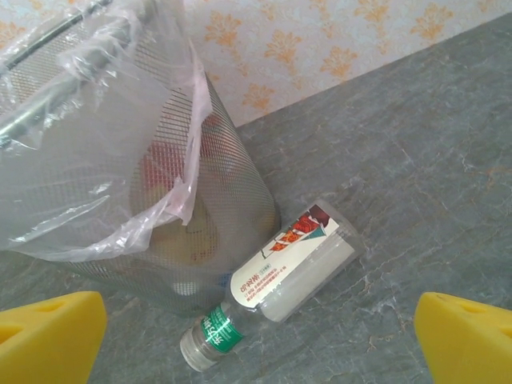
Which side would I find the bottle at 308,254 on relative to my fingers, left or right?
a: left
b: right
b: right
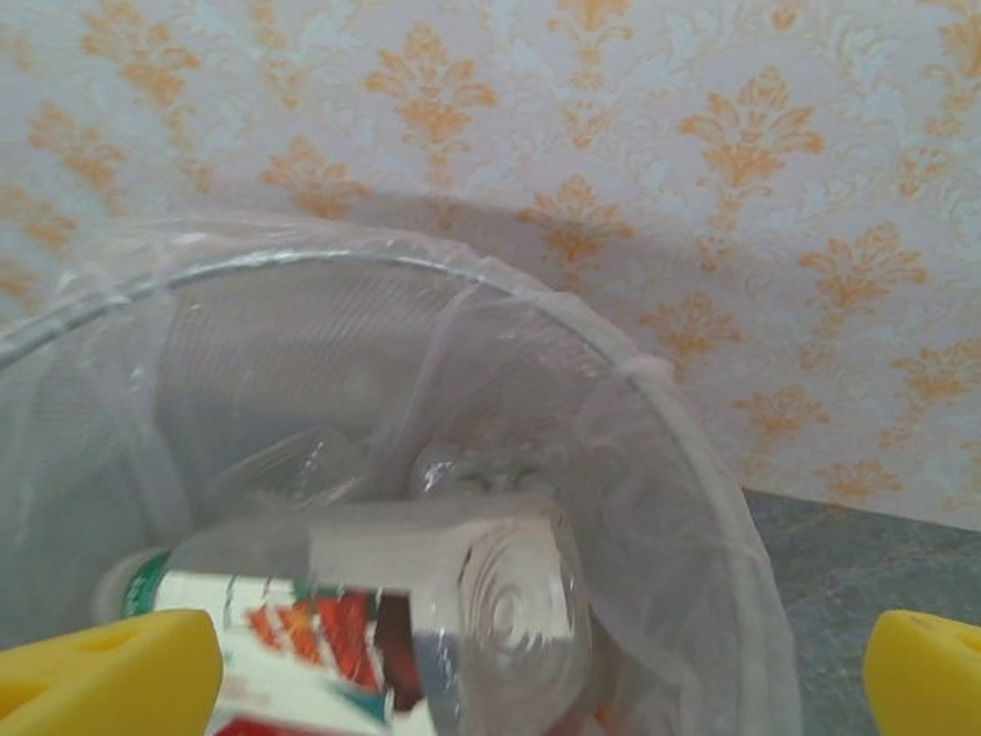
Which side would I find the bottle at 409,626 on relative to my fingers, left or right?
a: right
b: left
b: left
